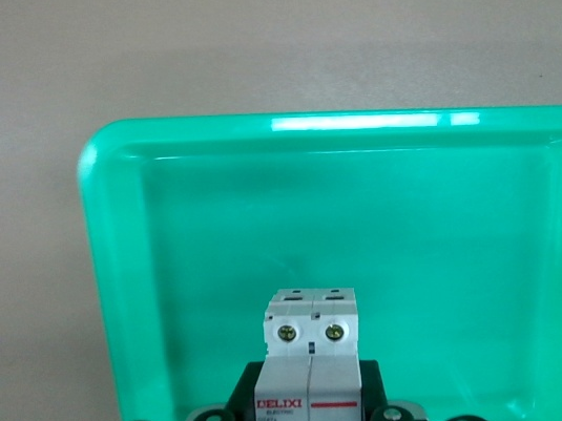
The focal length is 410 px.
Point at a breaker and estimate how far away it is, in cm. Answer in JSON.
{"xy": [309, 384], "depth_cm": 13.6}
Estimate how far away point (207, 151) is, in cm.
26.4
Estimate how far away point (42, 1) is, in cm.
24.6
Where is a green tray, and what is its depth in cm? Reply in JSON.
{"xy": [463, 219], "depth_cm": 28.5}
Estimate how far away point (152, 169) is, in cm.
27.2
